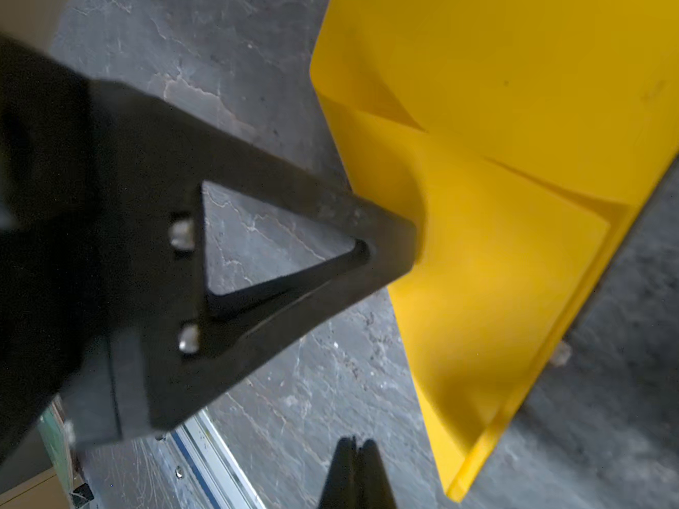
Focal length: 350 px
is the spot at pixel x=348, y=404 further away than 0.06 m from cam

Yes.

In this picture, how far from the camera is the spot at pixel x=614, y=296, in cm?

8 cm.

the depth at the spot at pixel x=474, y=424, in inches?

It's 4 in away.

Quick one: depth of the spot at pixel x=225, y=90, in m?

I'd estimate 0.16 m.

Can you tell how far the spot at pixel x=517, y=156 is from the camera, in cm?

It's about 8 cm away.

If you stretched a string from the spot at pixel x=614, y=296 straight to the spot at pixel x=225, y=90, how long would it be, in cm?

I get 16 cm.

